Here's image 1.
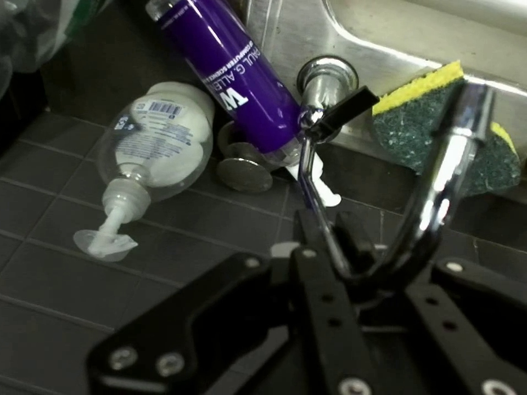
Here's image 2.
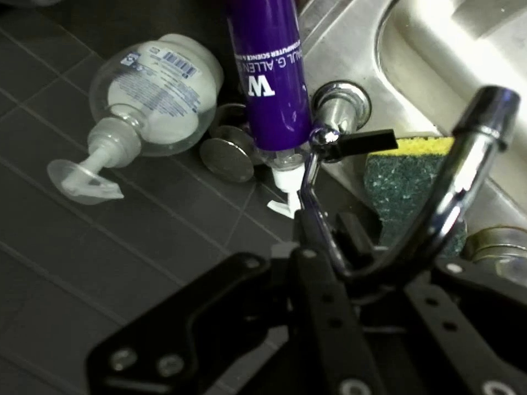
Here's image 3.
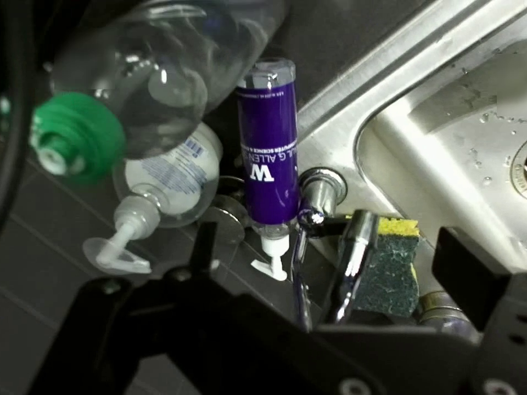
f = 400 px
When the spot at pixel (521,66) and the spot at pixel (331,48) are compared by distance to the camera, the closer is the spot at pixel (331,48).
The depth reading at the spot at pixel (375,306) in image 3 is 42.3 centimetres.
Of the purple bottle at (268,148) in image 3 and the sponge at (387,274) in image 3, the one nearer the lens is the purple bottle.
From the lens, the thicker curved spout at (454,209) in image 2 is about 10.3 centimetres away.
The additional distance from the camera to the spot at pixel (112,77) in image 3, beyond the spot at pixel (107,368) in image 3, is 5.9 centimetres.
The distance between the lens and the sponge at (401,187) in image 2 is 32.5 centimetres.
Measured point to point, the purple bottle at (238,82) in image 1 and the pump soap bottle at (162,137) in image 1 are 7.5 centimetres apart.
